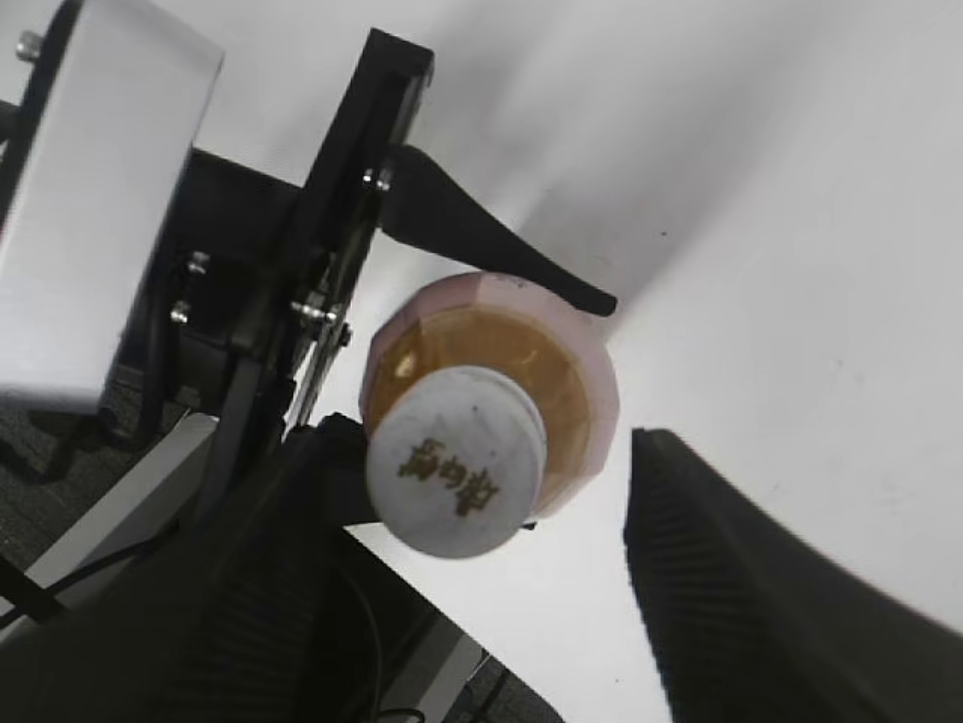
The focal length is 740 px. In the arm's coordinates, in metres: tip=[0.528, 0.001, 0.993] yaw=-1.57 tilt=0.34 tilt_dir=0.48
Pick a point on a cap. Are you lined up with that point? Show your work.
Cap: pixel (453, 463)
Spot straight below the gripper: (478, 489)
Offset right in the picture ≈ -0.003 m
Offset up in the picture ≈ 0.006 m
Picture right, in the arm's axes = (cos(yaw), sin(yaw)) = (cos(-1.57), sin(-1.57)) = (0.001, -1.000)
Picture up, in the arm's axes = (-sin(yaw), cos(yaw)) = (1.000, 0.001)
Move = offset right × picture right + offset up × picture up = -0.003 × (0.001, -1.000) + 0.006 × (1.000, 0.001) = (0.006, 0.003) m
Goal = tip + move = (0.528, 0.001) + (0.006, 0.003) = (0.534, 0.004) m
Distance to move = √(0.006² + 0.003²) = 0.007 m
Lined up (within 0.02 m)? 0.007 < 0.02, so yes
